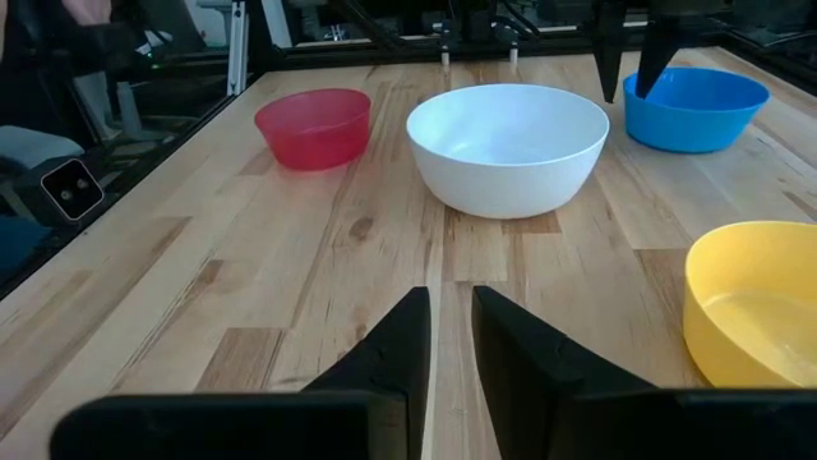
Q1. To push the yellow bowl at (749, 307) off the nearer of the photo's left and right edges, which side of it do I poke, right or left?
A1. Left

Q2. To spot the blue bowl at (691, 119) near the end of an edge-to-edge sweep of the photo, should the sweep begin at the right or left edge?
A2. Left

Q3. Should a centred tool travel away from or towards the right side of the frame to grab the blue bowl at (691, 119)?
A3. Towards

